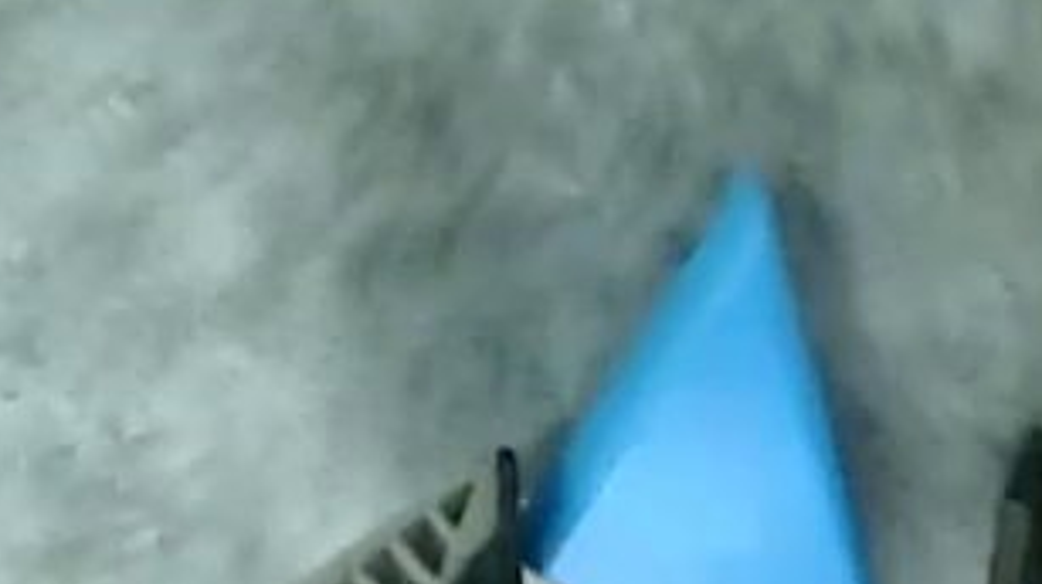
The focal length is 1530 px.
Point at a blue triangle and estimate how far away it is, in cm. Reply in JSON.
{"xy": [694, 517], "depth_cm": 11.1}
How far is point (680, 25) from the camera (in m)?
0.103
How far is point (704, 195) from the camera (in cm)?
10.9
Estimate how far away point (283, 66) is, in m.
0.102
